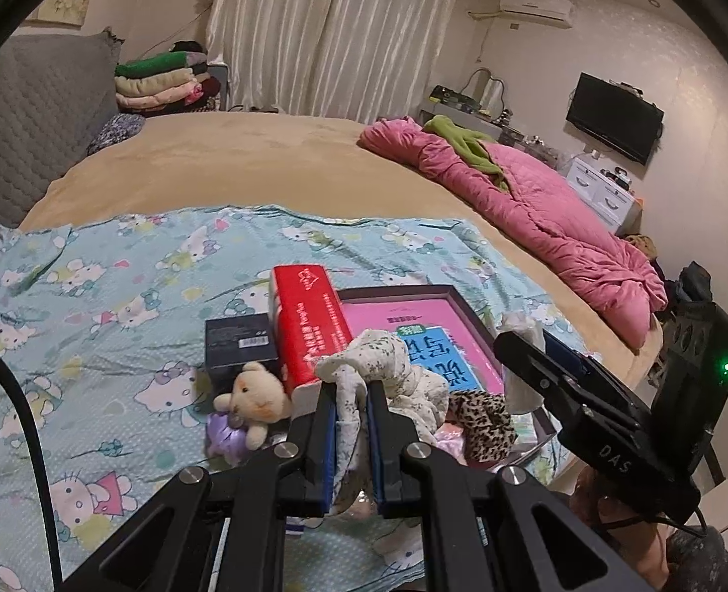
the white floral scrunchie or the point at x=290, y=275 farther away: point at x=290, y=275
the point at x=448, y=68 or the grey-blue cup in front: Not in the image
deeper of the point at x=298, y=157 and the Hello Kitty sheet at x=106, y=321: point at x=298, y=157
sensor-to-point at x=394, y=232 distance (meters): 0.679
